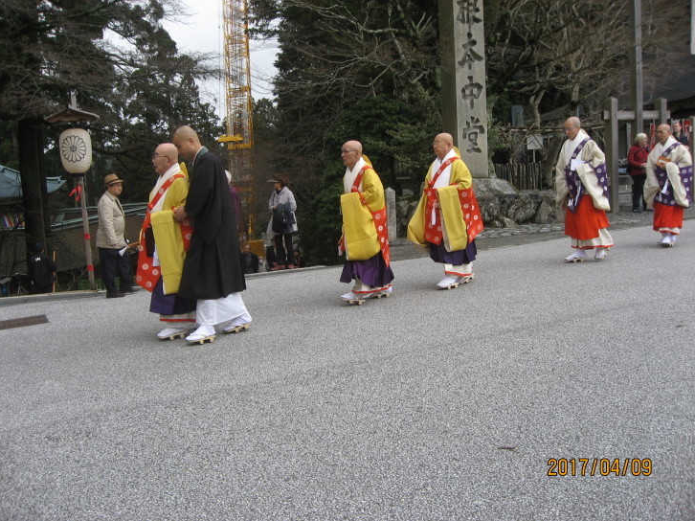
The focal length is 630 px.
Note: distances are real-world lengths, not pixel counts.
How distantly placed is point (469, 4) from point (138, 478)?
537 inches

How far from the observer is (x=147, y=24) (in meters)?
15.6

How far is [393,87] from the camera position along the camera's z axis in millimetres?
18504

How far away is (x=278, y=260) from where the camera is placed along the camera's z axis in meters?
13.0

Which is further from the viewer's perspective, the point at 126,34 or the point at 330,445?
the point at 126,34

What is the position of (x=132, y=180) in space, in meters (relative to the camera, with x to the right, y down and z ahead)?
(-8.63, -3.21, 25.41)

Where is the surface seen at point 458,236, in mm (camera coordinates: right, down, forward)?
(1289, -285, 7379)

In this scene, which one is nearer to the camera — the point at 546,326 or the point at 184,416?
the point at 184,416

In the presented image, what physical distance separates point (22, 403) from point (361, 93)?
1663cm

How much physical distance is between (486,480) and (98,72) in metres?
13.9

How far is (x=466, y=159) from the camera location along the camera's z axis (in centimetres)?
1445

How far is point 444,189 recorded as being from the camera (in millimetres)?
7383

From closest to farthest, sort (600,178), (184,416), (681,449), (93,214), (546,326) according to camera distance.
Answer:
(681,449) < (184,416) < (546,326) < (600,178) < (93,214)

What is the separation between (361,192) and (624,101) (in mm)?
22866

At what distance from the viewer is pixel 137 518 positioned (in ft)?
8.35

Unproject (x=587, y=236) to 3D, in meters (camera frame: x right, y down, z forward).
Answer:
(3.19, -0.33, 8.43)

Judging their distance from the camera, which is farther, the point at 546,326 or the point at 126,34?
the point at 126,34

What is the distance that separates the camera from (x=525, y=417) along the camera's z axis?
10.8 ft

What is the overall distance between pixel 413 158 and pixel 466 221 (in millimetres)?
9418

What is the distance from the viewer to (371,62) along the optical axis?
15.5 m

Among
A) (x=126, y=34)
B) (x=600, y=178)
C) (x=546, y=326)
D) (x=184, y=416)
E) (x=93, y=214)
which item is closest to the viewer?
(x=184, y=416)

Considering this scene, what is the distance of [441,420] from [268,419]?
0.94m

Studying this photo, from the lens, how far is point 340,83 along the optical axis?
1810 centimetres
